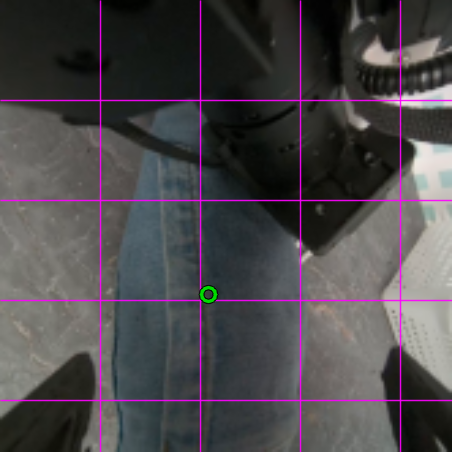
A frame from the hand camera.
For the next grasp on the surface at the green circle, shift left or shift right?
Left
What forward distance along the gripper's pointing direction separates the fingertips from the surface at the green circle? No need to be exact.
5 cm
